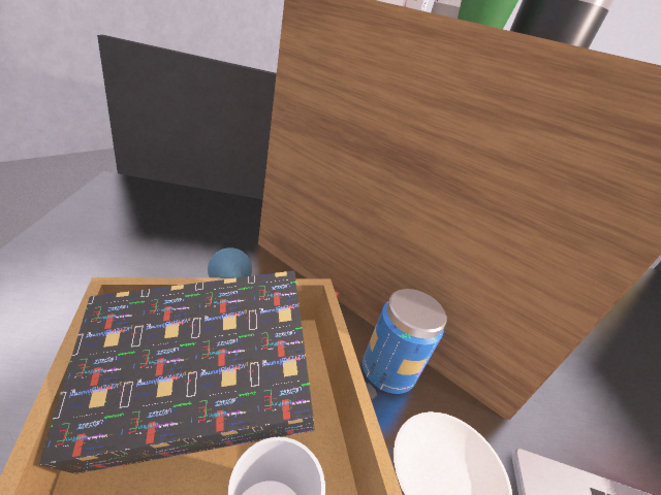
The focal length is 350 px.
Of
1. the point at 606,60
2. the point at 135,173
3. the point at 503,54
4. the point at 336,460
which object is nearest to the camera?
the point at 606,60

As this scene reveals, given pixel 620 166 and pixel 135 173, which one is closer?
pixel 620 166

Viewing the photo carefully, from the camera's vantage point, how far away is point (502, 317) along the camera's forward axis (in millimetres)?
422

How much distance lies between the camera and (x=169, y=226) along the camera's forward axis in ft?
2.173

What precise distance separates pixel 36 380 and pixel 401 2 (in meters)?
0.617

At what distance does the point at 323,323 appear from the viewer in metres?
0.493

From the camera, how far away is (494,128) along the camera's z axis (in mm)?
358

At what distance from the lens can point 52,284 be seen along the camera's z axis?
0.498 metres

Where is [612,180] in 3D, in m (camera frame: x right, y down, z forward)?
(0.251, -0.059, 0.314)

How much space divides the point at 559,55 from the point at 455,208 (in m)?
0.169

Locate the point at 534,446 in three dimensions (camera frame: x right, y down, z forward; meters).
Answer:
(0.257, 0.250, 0.445)

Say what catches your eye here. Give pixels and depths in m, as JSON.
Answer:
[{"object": "ball", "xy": [229, 264], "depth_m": 0.518}, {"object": "jar", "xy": [404, 340], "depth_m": 0.406}, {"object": "box", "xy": [182, 373], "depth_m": 0.317}]

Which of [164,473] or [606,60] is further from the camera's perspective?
[164,473]

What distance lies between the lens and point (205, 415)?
296mm

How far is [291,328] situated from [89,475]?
0.227 metres

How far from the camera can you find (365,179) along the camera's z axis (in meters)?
0.474

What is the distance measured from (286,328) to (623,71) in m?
0.363

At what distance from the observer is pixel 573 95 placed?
311mm
